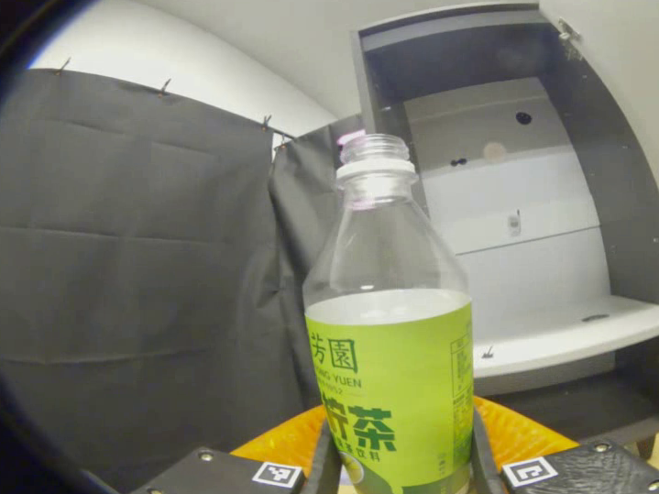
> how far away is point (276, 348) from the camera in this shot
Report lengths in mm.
It's roughly 992 millimetres from the lens.
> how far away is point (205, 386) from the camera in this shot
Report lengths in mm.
It's roughly 784 millimetres from the lens.
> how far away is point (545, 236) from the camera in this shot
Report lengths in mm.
It's roughly 462 millimetres from the lens.
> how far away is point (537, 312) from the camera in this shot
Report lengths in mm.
It's roughly 443 millimetres from the lens.
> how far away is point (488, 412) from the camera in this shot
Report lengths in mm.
It's roughly 96 millimetres from the lens.
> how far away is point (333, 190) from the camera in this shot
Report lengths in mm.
It's roughly 1165 millimetres from the lens.
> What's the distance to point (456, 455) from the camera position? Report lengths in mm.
Somewhere near 77 millimetres.
